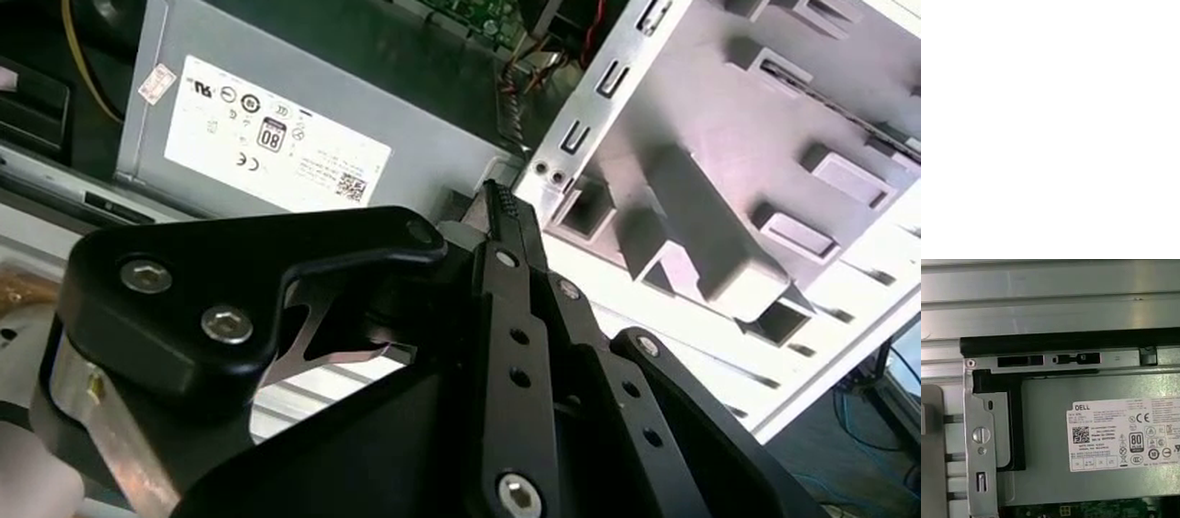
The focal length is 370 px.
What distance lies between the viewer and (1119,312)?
15.77 inches

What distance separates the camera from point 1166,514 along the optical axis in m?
0.376

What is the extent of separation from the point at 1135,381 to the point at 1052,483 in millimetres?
80

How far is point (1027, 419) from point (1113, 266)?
248 millimetres

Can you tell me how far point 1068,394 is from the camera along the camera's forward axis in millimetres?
226

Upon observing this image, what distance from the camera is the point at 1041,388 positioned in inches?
8.81

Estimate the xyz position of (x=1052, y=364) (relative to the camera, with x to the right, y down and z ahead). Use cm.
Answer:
(0.1, -1.4, 21.6)

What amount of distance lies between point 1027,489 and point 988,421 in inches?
1.94

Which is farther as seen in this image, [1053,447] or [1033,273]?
[1033,273]

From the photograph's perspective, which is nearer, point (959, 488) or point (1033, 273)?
point (959, 488)

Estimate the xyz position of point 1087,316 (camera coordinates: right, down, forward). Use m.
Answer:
(0.039, -0.076, 0.395)

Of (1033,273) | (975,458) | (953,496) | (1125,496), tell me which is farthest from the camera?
(1033,273)

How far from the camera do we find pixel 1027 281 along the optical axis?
0.388 meters

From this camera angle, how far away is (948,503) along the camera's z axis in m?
0.363

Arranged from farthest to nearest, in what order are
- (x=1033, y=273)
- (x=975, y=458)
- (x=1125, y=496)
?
(x=1033, y=273) > (x=1125, y=496) > (x=975, y=458)

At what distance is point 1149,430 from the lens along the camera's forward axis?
23.1cm

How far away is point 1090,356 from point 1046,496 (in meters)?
0.088

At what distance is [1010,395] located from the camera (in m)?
0.209

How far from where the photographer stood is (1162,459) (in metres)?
0.232

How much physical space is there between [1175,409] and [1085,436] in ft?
0.190

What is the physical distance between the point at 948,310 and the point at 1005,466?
0.739ft

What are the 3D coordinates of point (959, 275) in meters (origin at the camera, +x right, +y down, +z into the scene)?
(-0.096, -0.120, 0.378)
